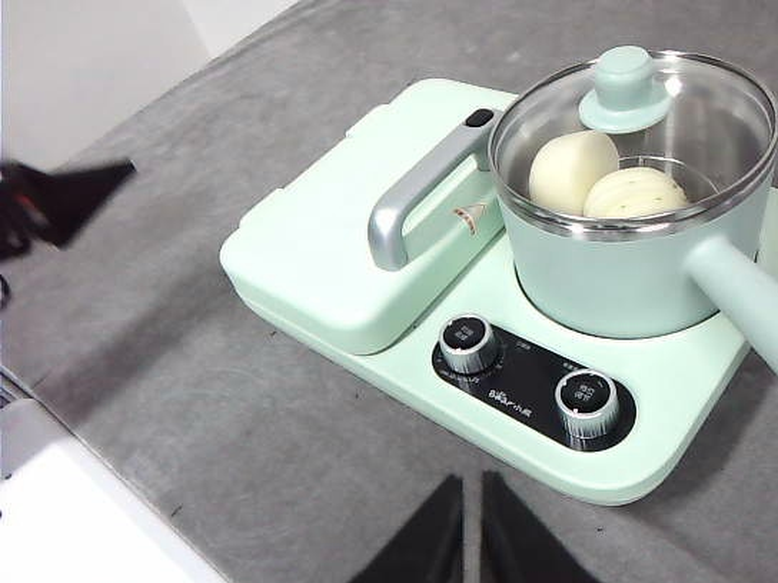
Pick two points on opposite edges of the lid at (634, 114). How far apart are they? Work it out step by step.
Actual span: about 10.1 cm
Edge pixels: (634, 46), (634, 237)
Span in pixels = 237 - 46 = 191 px
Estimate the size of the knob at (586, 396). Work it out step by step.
Actual span: about 3.7 cm
Edge pixels: (578, 370), (599, 435)
Span in pixels = sqrt((599 - 578)^2 + (435 - 370)^2) = 68 px
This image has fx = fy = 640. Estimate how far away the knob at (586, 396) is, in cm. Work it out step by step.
Distance = focal length * actual span / span in pixels = 640 * 3.7 / 68 = 34.8 cm
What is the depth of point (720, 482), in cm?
37.4
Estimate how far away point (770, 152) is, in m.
0.326
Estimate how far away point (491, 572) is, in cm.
10.4
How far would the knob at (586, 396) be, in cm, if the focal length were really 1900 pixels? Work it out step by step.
Distance = focal length * actual span / span in pixels = 1900 * 3.7 / 68 = 103.4 cm
